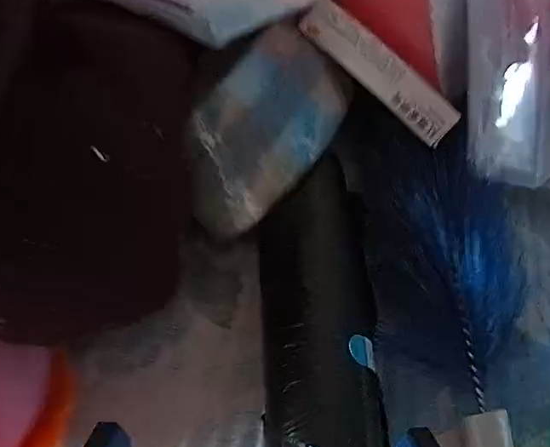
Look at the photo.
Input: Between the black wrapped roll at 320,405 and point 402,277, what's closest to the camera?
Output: the black wrapped roll at 320,405
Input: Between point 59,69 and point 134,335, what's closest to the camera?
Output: point 59,69
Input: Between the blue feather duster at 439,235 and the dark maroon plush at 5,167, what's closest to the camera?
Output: the dark maroon plush
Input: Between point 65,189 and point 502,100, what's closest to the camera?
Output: point 65,189
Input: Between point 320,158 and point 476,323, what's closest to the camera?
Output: point 476,323
